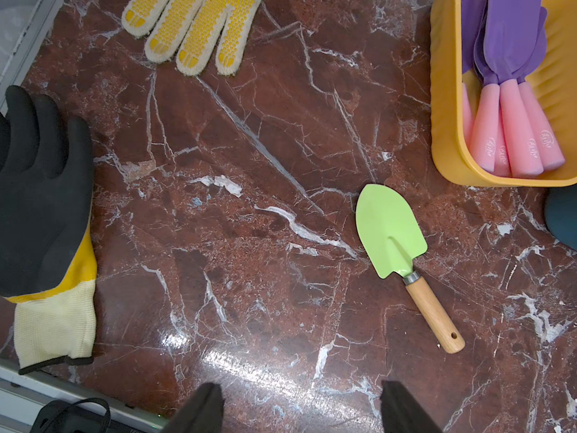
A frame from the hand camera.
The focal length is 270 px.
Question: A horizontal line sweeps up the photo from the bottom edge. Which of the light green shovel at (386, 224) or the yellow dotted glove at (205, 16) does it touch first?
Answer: the light green shovel

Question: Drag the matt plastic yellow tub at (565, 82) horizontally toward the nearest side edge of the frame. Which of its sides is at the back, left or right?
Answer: left

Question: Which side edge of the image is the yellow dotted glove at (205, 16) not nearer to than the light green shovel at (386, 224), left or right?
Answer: right

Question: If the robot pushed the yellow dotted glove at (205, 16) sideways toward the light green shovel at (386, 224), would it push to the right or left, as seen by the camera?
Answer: right

